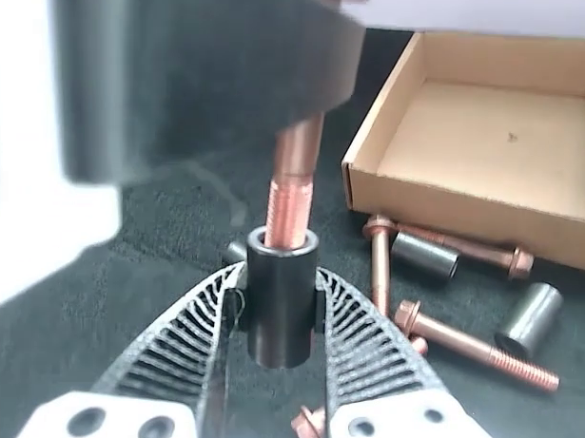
closer to camera: the surface at column 431, row 366 or the surface at column 382, row 96?
the surface at column 431, row 366
closest to cam between the surface at column 416, row 290 and the surface at column 320, row 430?
the surface at column 320, row 430
Guess how far the surface at column 521, row 156 is from the lens. [centimeters]
27.8 cm
